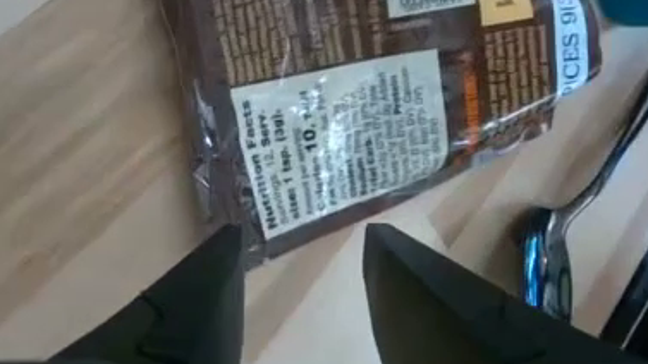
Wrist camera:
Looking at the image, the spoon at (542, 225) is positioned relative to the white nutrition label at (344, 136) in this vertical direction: down.
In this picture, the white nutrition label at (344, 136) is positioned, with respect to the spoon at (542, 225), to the left.
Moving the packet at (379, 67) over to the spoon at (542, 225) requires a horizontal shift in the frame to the right.
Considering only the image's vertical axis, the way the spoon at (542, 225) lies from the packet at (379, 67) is down.
